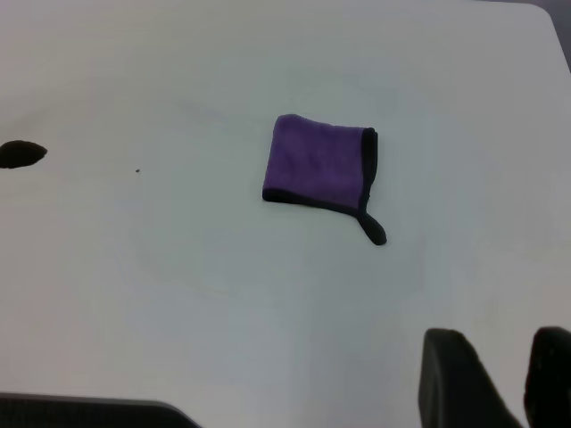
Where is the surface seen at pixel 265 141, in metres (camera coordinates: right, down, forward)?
(-0.017, -0.088, 0.618)

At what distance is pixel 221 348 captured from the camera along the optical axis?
1.573 feet

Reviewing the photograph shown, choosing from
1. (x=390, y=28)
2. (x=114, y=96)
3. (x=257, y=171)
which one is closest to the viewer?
(x=257, y=171)

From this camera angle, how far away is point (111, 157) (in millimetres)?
601

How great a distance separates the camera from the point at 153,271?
0.522 m

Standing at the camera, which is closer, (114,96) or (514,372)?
(514,372)

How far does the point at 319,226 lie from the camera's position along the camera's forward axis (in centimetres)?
55.3

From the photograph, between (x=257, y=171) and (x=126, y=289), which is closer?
(x=126, y=289)

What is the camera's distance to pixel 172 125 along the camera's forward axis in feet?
2.069

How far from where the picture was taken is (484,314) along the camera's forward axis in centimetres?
50.2

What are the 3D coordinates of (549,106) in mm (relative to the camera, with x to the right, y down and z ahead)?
(322, -135, 657)

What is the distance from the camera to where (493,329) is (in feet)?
1.619

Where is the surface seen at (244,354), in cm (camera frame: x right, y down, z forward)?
(-3.1, 11.9, 47.7)

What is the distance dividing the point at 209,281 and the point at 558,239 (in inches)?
13.82

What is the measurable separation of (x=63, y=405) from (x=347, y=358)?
0.242 metres

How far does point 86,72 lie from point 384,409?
0.521 meters

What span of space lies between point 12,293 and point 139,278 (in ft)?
0.378

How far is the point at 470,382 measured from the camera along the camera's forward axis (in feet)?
0.325

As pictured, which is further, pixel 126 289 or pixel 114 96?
pixel 114 96

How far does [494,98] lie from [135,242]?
0.455 meters

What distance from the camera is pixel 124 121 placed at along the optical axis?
24.90 inches

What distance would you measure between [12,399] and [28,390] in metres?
0.016

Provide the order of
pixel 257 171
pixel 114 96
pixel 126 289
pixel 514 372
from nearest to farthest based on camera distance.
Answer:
pixel 514 372
pixel 126 289
pixel 257 171
pixel 114 96
